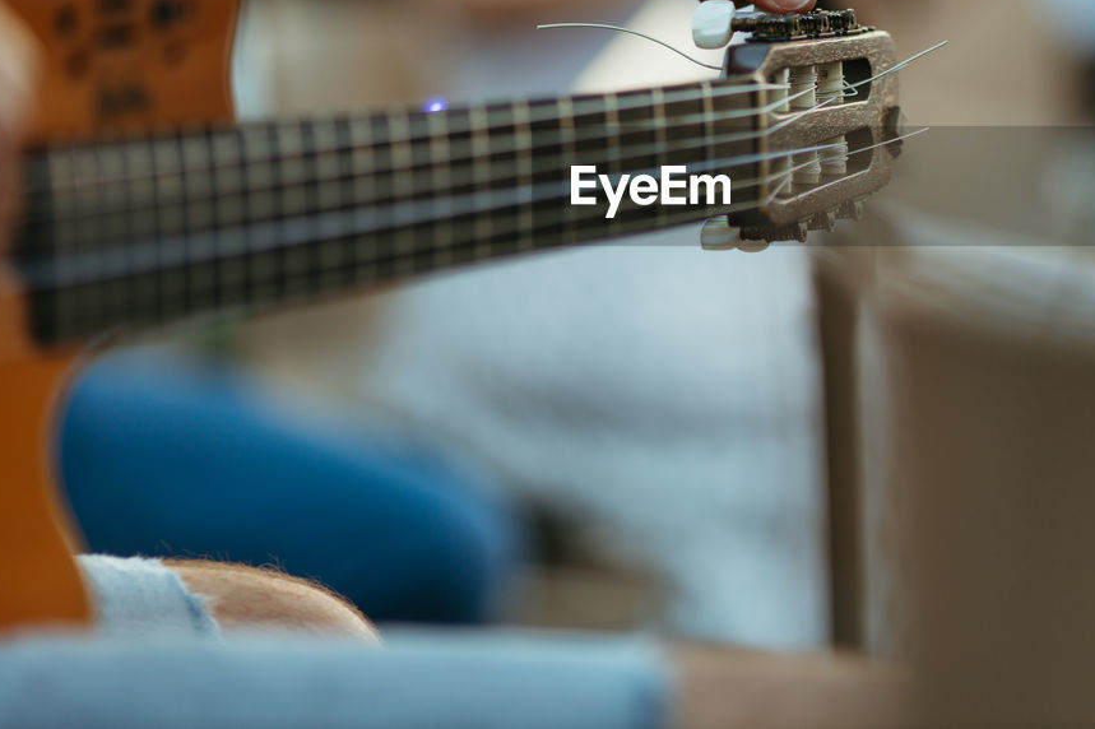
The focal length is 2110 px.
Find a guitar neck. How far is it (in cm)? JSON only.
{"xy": [358, 198], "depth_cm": 97.3}
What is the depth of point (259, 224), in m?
0.94
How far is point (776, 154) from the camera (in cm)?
112.3
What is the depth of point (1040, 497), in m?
1.02
